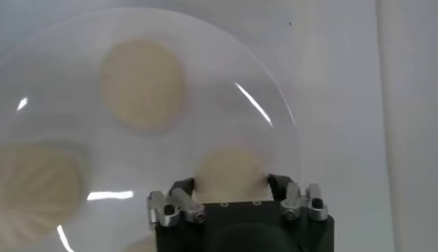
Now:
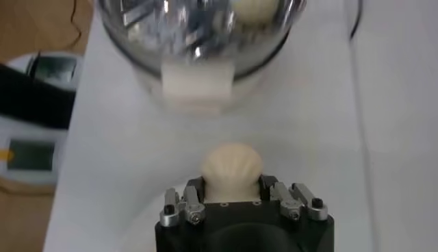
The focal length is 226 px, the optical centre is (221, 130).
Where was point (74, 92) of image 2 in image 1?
out of view
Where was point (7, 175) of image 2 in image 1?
out of view
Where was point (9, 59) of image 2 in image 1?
out of view
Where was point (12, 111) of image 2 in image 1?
out of view
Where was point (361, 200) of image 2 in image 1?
[378, 74]
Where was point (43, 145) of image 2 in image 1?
out of view
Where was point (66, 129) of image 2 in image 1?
out of view
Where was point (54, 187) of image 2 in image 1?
out of view
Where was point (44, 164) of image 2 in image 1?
out of view
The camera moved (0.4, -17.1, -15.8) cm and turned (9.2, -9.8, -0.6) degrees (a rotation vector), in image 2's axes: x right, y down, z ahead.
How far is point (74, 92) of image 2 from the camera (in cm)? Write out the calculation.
Same point in image 1: out of view, so can't triangulate
Depth by eye ≈ 94.6 cm
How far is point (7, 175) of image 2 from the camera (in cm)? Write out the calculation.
Same point in image 1: out of view, so can't triangulate
Depth by eye ≈ 83.6 cm
